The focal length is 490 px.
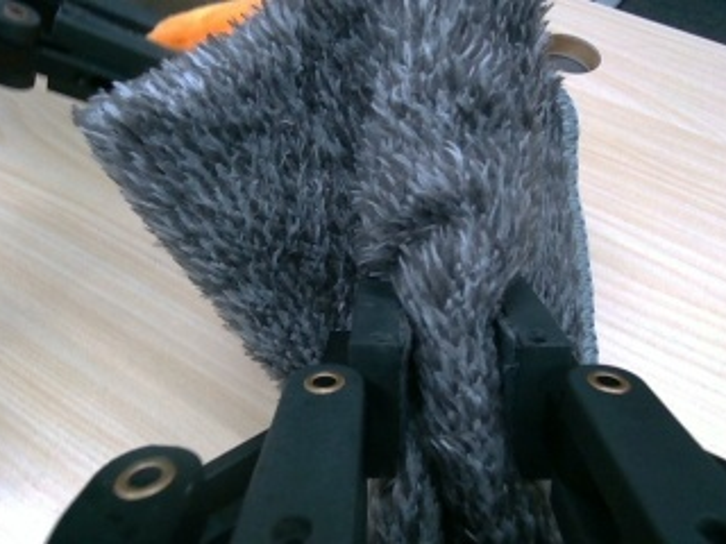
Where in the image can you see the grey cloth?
(370,146)

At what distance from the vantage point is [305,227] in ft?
0.300

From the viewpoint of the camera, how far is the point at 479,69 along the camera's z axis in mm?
82

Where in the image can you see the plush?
(198,21)

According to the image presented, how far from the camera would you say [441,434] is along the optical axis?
0.250 feet

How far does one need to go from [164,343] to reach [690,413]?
23.9cm

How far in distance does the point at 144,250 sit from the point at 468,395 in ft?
0.732

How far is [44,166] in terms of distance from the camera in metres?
0.288

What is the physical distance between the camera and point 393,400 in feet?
0.241

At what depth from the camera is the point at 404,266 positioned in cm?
8.3

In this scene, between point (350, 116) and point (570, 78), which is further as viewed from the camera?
point (570, 78)

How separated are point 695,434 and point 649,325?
0.053 meters

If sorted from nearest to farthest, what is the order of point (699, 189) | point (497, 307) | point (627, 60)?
point (497, 307) → point (699, 189) → point (627, 60)

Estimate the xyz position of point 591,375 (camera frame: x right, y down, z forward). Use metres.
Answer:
(0.033, 0.015, 0.069)

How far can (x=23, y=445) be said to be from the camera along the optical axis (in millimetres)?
205

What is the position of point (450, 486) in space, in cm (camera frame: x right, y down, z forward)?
(1.4, 3.4, 7.6)

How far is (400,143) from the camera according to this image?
0.082 m

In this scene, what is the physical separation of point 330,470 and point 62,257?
250 millimetres
